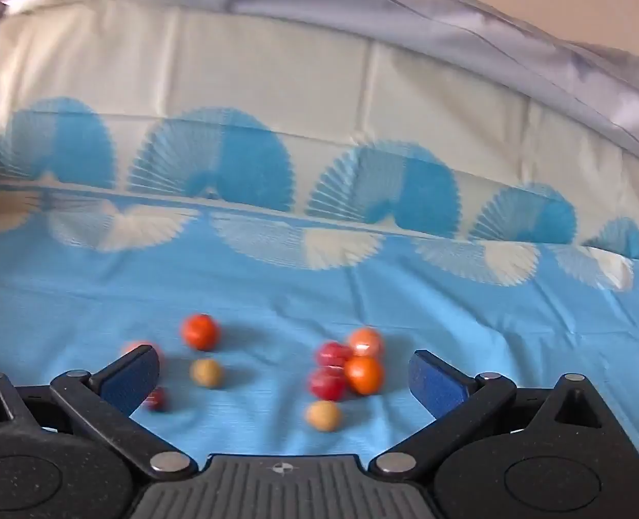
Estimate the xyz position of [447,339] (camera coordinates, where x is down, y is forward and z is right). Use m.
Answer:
(0.088, 0.401, 0.141)

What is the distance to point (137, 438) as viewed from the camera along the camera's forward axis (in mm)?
61

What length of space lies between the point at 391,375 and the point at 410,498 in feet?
1.024

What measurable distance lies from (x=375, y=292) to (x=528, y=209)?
1.314 feet

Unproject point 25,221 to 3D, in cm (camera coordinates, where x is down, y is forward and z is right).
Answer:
(-6.5, 50.2, -48.8)

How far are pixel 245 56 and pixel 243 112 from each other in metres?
0.093

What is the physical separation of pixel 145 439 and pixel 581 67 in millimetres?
884

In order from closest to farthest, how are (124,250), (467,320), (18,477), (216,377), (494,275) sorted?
(18,477) < (216,377) < (467,320) < (124,250) < (494,275)

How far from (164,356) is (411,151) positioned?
483 millimetres

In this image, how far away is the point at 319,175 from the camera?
602mm

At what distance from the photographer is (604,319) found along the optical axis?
468 mm

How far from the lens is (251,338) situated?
36.8 centimetres

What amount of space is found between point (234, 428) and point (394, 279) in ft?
0.970

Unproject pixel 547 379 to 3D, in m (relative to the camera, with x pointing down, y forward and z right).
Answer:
(0.130, 0.353, 0.252)

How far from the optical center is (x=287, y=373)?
0.334m

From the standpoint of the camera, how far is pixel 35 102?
0.488m

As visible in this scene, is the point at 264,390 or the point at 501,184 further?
the point at 501,184

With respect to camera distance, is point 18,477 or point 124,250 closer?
point 18,477

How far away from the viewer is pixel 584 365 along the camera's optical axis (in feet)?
1.246

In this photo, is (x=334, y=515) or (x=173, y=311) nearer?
(x=334, y=515)

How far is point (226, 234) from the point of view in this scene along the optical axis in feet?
1.784

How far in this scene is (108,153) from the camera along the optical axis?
54.4cm

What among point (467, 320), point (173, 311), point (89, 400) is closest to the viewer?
point (89, 400)
